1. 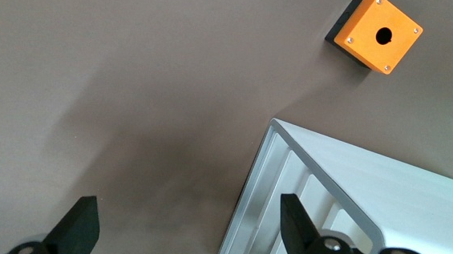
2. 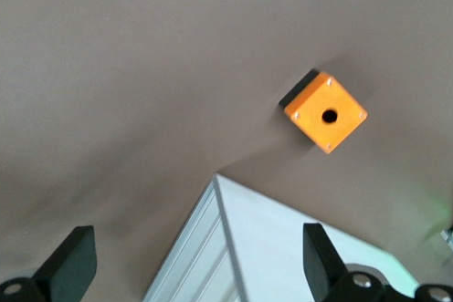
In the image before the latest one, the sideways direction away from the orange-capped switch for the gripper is left.
